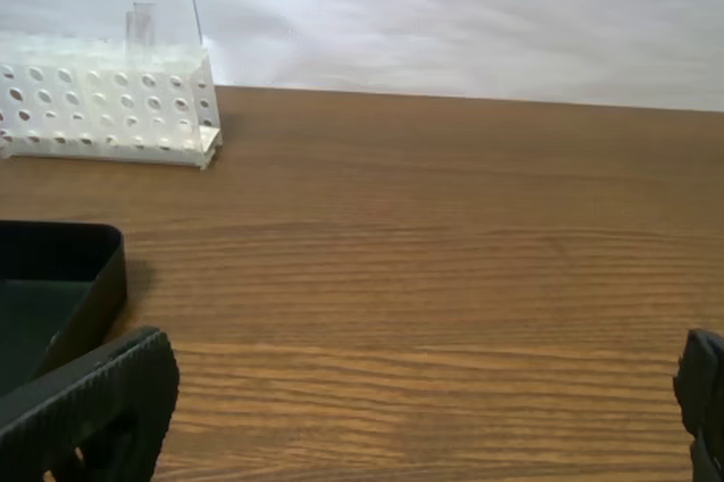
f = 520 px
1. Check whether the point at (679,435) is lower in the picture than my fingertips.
yes
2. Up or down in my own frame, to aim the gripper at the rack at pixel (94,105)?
down
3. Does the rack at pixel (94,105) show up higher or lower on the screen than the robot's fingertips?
higher
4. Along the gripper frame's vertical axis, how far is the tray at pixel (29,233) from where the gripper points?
down: 9.5 cm
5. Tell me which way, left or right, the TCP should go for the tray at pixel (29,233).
left
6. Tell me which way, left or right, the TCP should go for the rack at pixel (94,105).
left
